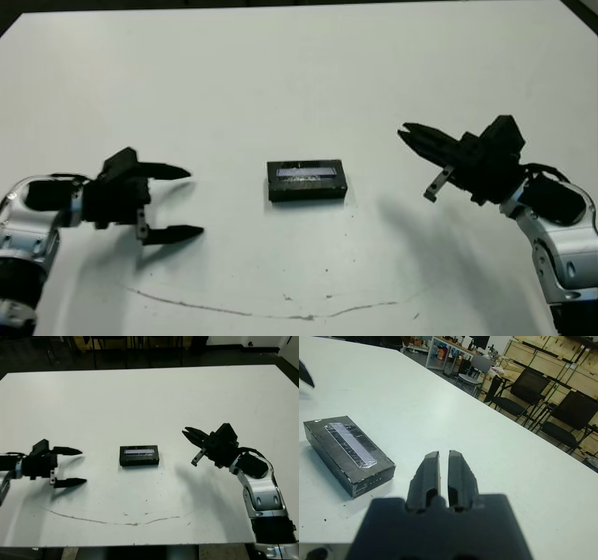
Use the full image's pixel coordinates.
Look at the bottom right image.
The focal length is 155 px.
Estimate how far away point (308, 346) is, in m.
0.487
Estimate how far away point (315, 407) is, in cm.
27.0
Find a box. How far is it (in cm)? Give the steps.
Pixel: (348, 455)
Endpoints: (326, 466), (366, 435)
Span in the image = √((366 - 326)² + (466 - 435)²) = 51 px
True span ≈ 6.3 cm
Distance = focal length · true span / span in the image = 155 · 6.3 / 51 = 19.1 cm
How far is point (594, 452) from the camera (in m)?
2.086
